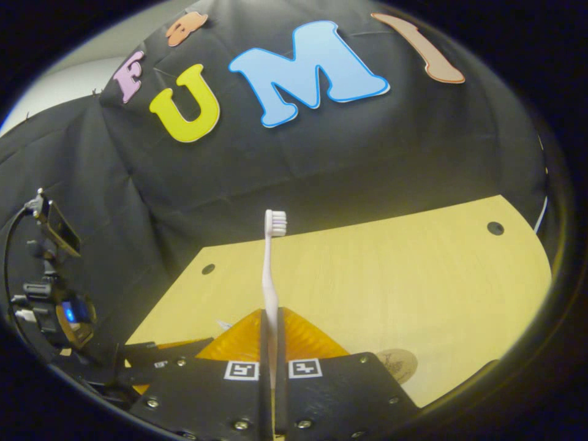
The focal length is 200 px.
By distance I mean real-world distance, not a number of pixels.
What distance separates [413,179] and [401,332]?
1.324ft

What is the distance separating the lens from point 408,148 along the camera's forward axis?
399 millimetres

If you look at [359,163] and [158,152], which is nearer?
[359,163]

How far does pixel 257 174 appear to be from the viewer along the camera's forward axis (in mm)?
602

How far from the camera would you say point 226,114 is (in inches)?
19.99

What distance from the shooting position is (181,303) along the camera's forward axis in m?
0.46

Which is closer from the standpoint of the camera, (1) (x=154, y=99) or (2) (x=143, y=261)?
(1) (x=154, y=99)

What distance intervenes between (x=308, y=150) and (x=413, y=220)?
1.172ft

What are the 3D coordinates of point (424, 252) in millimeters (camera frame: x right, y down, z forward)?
(293, 75, 366)

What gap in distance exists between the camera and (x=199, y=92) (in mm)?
473

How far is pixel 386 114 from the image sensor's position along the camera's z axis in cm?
36.8

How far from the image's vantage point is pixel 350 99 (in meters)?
0.38

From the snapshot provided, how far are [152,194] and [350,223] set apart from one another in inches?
35.05

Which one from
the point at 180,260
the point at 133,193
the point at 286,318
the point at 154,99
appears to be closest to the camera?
the point at 286,318

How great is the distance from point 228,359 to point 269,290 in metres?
0.08

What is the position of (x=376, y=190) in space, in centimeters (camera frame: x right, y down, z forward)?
(22.7, -9.3, 49.9)

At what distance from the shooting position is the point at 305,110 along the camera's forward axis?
43.8cm

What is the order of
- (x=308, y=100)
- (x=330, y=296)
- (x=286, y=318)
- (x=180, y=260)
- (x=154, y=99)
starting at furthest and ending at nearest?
(x=180, y=260) → (x=154, y=99) → (x=308, y=100) → (x=330, y=296) → (x=286, y=318)

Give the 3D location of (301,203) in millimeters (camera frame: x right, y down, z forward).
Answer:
(25, -59, 614)

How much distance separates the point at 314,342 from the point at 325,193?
510 millimetres

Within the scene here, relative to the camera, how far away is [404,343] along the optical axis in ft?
0.70

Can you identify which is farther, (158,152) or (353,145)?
(158,152)

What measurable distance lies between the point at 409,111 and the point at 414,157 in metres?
0.13
